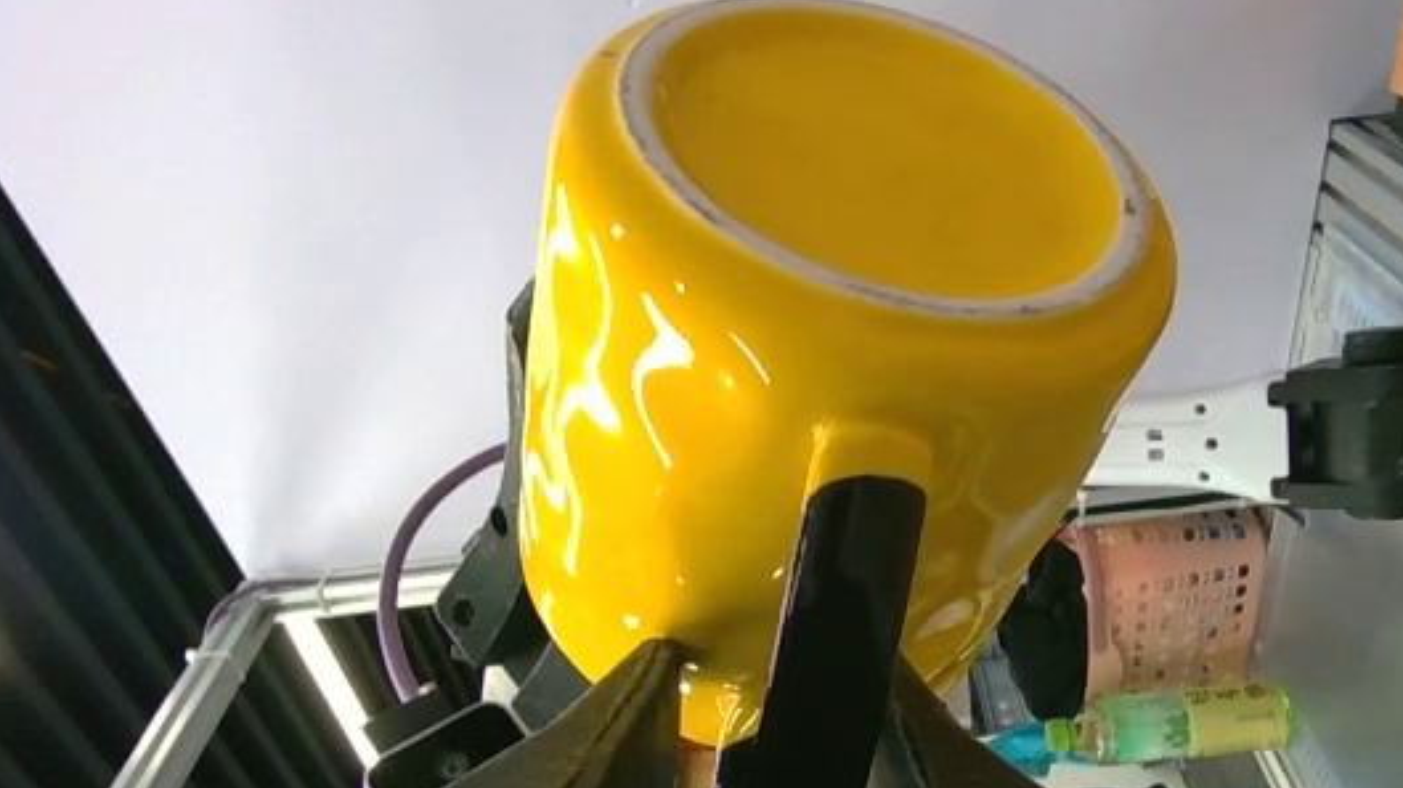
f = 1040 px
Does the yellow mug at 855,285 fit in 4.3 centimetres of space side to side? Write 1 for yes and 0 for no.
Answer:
0
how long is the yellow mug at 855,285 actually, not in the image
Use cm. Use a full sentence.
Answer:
The length of the yellow mug at 855,285 is about 10.8 centimetres.
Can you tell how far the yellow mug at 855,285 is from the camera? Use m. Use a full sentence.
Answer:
From where the picture was taken, the yellow mug at 855,285 is about 0.108 metres away.
